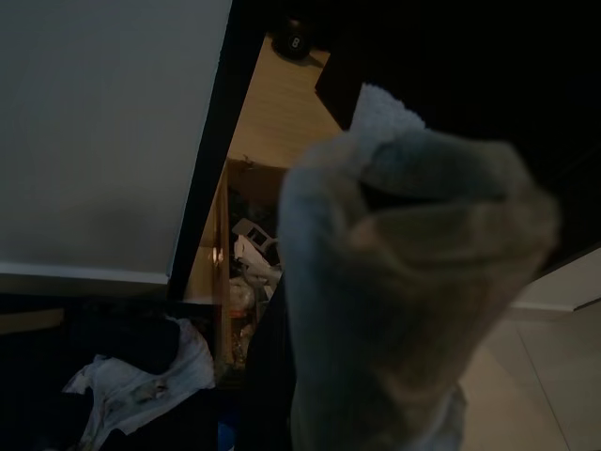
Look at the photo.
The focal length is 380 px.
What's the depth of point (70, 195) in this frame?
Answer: 0.474 m.
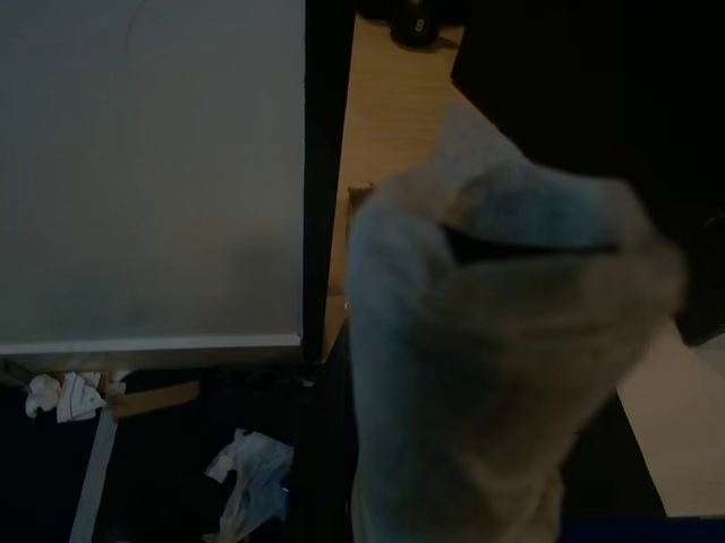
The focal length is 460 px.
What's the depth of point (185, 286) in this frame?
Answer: 0.578 m.
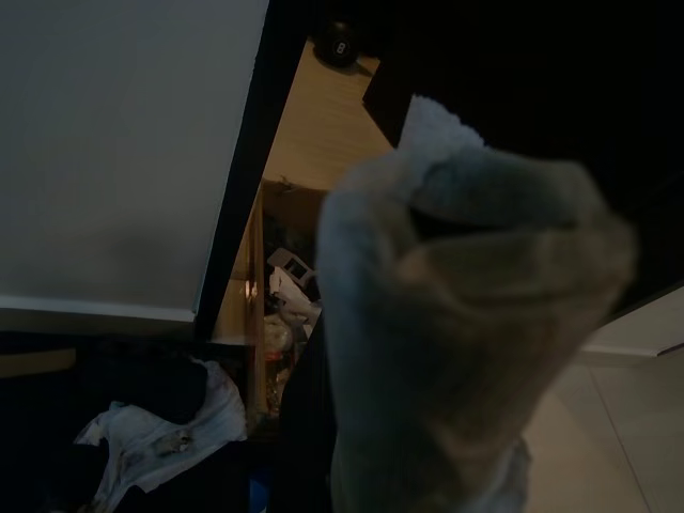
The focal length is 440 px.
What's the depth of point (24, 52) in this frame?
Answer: 0.312 m.
